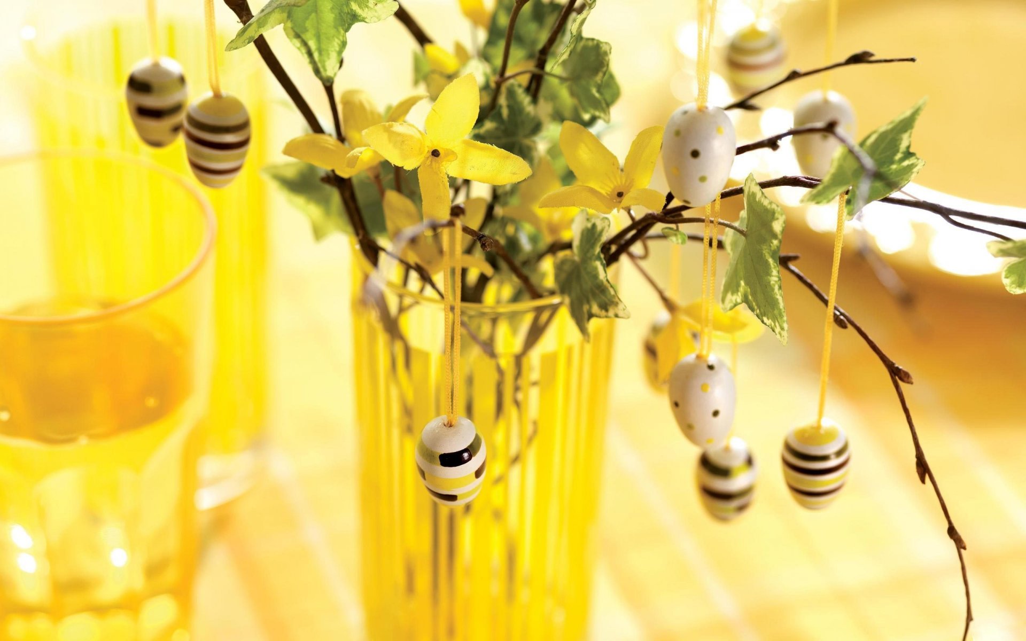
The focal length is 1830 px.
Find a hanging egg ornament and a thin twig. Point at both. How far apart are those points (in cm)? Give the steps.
Hanging egg ornament: pixel (698, 153), depth: about 56.5 cm
Thin twig: pixel (818, 70), depth: about 61.2 cm
Gap in the image plane: about 5.5 cm
Depth gap = 61.2 - 56.5 = 4.7 cm
Total distance = sqrt(gap in the image plane^2 + depth gap^2) = sqrt(5.5^2 + 4.7^2) = 7.2 cm
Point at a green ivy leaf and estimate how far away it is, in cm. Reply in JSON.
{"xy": [757, 262], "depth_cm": 58.5}
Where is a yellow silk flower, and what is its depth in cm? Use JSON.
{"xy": [445, 148], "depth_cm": 57.5}
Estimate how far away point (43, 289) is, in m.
0.831
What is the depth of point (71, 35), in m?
0.845
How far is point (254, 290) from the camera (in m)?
0.905
